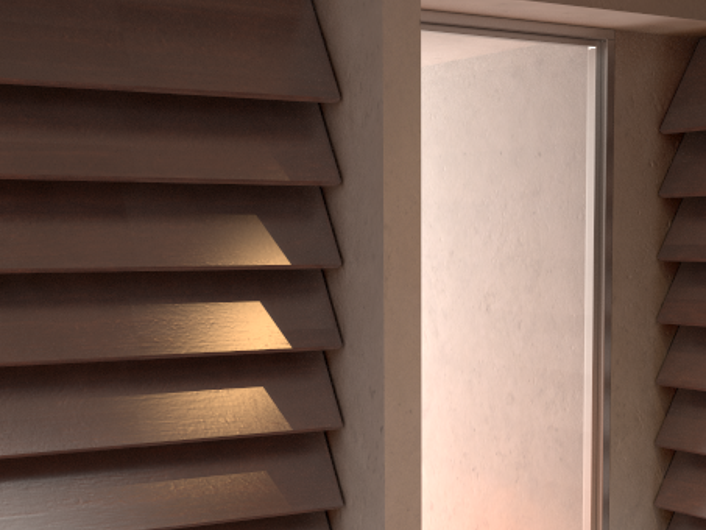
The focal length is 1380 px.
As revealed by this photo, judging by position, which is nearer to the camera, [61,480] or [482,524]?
[61,480]

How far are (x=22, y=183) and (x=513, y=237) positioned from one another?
4.96 feet

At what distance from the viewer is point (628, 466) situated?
4130 mm

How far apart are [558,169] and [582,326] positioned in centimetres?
47

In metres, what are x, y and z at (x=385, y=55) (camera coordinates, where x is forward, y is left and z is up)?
(3.08, -0.07, 0.46)

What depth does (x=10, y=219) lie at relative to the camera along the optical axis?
289 centimetres

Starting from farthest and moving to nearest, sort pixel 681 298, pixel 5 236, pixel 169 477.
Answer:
pixel 681 298, pixel 169 477, pixel 5 236

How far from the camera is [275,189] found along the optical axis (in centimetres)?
325

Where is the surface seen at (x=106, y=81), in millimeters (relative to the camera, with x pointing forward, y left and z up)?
(2938, 510, 377)

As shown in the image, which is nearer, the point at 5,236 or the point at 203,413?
the point at 5,236

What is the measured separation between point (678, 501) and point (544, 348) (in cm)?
64

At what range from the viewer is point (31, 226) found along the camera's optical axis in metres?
2.90

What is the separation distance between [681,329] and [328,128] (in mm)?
1487

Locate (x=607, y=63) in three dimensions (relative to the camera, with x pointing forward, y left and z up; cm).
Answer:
(406, -74, 58)

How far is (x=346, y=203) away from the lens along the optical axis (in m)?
3.22

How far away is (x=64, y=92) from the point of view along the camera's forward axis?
300 cm

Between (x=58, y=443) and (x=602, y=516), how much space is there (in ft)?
6.06

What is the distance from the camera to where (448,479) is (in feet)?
12.6

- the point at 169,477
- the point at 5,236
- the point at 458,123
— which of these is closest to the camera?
the point at 5,236

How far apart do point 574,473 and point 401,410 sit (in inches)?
44.6

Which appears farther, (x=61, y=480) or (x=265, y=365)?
(x=265, y=365)

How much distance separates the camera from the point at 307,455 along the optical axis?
3260 millimetres

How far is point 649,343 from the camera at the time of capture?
4159 mm
